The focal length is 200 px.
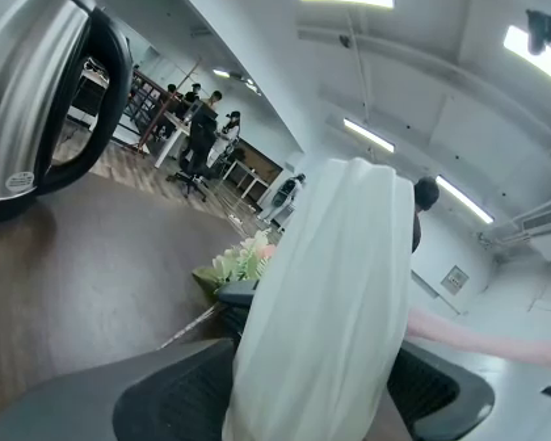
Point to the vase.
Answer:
[323, 334]

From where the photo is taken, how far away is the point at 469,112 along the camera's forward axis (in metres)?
1.817

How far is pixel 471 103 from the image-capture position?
1.678 metres

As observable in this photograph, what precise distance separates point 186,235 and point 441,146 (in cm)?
414.2

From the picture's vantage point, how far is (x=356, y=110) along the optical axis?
392.7cm

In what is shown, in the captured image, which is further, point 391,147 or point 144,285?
point 391,147

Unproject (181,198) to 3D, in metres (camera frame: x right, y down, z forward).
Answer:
(-1.236, -0.299, 2.577)

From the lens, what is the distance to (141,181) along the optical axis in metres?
2.143

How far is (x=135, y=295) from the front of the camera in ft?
0.647

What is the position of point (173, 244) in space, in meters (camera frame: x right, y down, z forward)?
(-0.177, 0.039, 0.331)

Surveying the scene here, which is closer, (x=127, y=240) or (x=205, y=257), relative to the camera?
(x=127, y=240)

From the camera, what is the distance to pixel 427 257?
3.631 m

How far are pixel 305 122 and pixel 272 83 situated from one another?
4.958 ft

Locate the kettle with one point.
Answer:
(8, 84)

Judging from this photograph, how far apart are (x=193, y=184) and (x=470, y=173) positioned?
4.776 meters

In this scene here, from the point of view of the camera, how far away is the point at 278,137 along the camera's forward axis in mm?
5360

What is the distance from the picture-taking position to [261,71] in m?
3.426

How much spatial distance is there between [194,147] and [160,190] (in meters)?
0.715

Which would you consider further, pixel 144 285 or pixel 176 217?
pixel 176 217
